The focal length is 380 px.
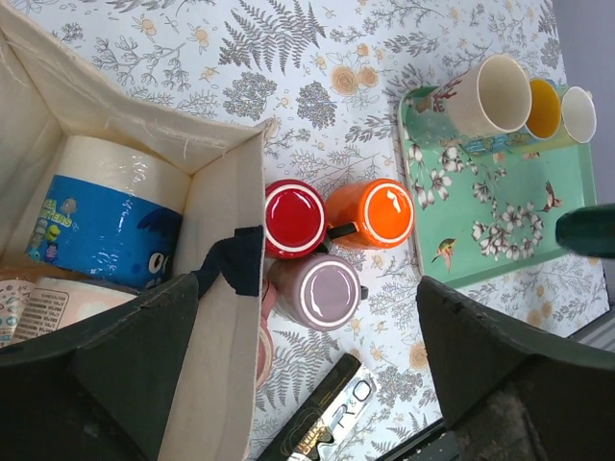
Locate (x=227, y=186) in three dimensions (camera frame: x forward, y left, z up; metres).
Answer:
(0.233, 0.051, 0.029)

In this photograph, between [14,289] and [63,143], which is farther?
[63,143]

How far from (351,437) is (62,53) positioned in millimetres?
523

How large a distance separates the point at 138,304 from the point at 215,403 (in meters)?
0.149

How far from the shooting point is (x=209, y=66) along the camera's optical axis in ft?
1.438

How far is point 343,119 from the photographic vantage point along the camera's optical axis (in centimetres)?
51.2

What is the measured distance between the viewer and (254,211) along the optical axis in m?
0.201

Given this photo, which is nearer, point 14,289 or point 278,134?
point 14,289

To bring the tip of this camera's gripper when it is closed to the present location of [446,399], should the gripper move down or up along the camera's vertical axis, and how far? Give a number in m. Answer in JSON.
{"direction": "down", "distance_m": 0.032}

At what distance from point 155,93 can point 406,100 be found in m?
0.347

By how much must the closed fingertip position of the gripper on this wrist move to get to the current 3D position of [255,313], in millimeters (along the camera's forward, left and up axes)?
(54, 27, -24)

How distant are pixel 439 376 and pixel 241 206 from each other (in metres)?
0.136

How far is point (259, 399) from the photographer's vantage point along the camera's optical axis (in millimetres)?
455

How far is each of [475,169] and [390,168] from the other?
164 mm

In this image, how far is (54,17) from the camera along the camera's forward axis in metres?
0.375

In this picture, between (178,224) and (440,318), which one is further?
(178,224)

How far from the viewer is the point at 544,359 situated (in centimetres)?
6.7

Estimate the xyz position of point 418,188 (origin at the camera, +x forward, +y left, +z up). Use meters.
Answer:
(0.558, -0.163, 0.068)

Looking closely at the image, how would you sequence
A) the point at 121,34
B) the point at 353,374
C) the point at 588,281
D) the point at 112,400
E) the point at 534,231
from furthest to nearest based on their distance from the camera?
the point at 588,281
the point at 534,231
the point at 353,374
the point at 121,34
the point at 112,400

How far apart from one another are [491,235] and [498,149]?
5.75 inches

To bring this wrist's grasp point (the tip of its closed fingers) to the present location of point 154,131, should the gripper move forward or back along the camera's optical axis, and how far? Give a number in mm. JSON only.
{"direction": "forward", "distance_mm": 53}

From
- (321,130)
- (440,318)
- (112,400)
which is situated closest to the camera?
(112,400)

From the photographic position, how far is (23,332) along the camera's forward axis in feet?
0.880

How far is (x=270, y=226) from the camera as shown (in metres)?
0.376

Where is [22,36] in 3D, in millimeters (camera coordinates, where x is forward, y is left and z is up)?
(162, 124, 86)

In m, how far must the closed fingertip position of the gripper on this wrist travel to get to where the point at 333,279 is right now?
0.259

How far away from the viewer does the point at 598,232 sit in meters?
0.517
